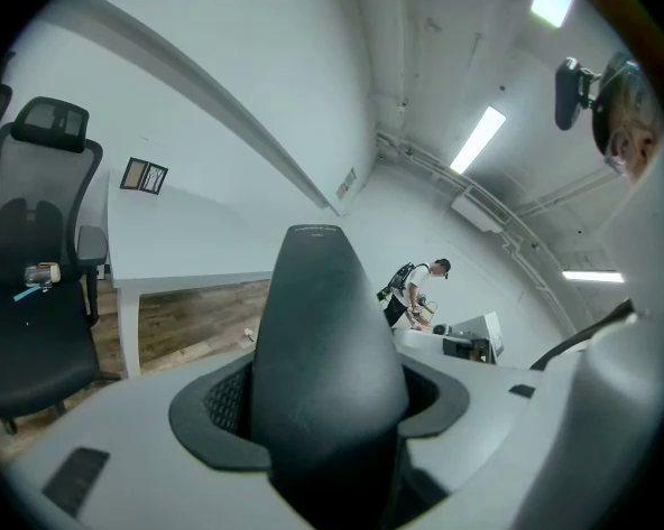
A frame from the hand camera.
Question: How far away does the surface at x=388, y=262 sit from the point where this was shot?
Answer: 3.19 metres or so.

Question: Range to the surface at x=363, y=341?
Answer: About 0.08 metres.

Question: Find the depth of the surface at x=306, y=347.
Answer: 0.08 metres from the camera.

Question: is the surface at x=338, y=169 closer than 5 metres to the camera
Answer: Yes.

